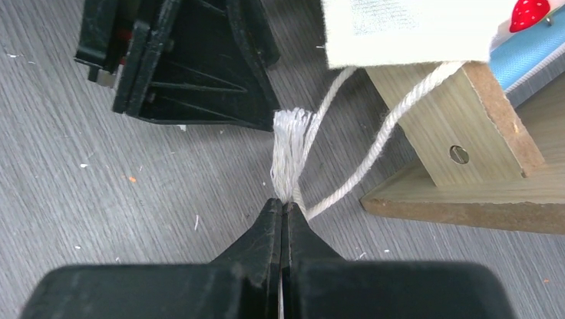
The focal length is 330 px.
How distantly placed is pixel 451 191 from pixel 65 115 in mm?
224

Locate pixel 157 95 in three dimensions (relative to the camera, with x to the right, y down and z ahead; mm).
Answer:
(-57, -29, 155)

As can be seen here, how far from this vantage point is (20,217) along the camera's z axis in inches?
7.67

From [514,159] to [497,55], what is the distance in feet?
0.188

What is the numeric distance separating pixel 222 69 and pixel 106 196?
0.117 m

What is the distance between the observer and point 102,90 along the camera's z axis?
21.2 centimetres

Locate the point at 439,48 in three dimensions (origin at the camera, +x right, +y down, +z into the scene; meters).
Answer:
(0.059, -0.042, 0.124)

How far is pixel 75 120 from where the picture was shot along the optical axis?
0.679ft

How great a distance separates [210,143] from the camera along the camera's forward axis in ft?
0.729

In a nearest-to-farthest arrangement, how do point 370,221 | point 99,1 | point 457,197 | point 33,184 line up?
1. point 99,1
2. point 457,197
3. point 33,184
4. point 370,221

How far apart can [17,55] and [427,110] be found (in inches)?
9.32

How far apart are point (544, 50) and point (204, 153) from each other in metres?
0.194

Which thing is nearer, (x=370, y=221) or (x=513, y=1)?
(x=513, y=1)

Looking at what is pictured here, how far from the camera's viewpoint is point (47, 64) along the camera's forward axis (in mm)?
207

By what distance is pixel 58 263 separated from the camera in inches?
7.72

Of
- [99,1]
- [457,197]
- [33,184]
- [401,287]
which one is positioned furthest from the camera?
[33,184]

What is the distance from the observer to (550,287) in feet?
0.870

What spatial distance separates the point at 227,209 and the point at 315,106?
0.095 meters

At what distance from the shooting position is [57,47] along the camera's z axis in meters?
0.210

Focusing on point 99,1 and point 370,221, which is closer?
point 99,1

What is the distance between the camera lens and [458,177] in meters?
0.155

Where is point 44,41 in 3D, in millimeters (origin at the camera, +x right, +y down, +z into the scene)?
(-147, -73, 208)

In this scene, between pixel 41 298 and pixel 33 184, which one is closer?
pixel 41 298
